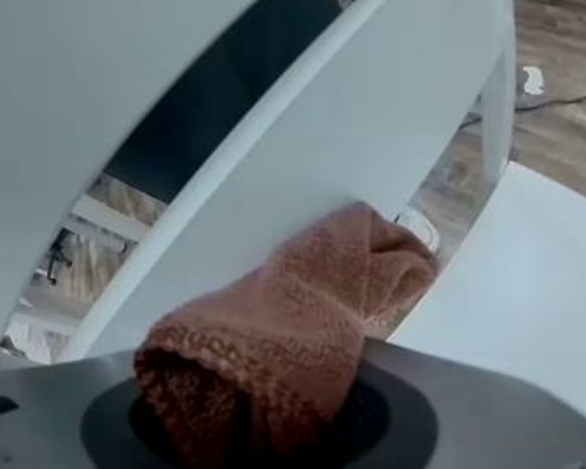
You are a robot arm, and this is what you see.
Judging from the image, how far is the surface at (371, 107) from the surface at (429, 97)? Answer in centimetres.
4.2 centimetres
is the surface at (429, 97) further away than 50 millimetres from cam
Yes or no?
yes
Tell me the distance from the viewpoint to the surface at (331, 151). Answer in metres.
0.089 metres
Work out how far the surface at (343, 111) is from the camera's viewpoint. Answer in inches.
3.2 inches
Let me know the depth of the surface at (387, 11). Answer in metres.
0.069 metres
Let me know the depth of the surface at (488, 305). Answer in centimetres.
25.2 centimetres
